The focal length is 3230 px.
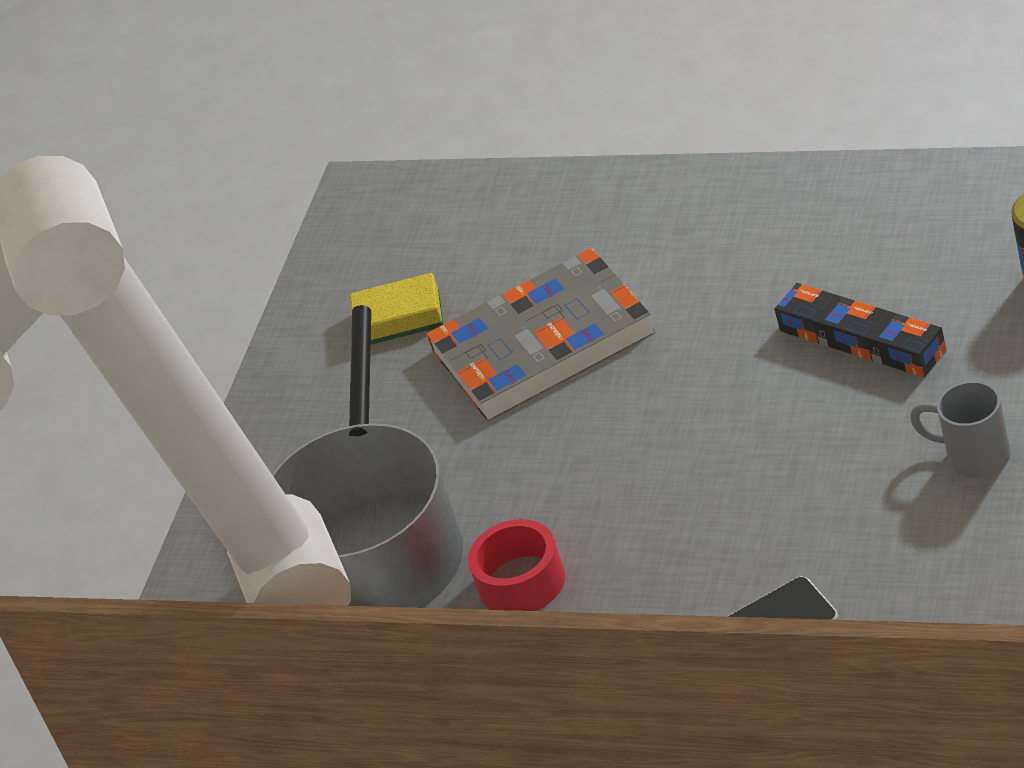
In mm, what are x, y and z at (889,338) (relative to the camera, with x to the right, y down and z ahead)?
(415, -50, 3559)

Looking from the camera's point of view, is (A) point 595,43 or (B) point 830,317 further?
(A) point 595,43

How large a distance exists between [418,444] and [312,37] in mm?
2318

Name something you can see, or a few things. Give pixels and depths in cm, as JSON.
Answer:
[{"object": "pot", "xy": [378, 498], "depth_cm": 362.0}]

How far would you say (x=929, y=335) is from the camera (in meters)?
3.547

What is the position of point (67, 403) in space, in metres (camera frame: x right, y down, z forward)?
(-0.709, 0.031, 5.158)

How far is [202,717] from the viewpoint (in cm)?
334.5

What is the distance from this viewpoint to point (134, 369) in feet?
9.951

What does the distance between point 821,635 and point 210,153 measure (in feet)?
8.996

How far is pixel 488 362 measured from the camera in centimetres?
370.3

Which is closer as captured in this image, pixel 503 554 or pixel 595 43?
pixel 503 554

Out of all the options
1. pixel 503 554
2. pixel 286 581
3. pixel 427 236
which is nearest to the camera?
pixel 286 581

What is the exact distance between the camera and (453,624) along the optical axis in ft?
10.267

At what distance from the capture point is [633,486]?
3.543 meters

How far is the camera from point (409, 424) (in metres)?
3.705

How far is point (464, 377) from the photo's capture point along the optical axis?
3694 mm

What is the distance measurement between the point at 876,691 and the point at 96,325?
80.6cm

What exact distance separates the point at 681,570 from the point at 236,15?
103.79 inches
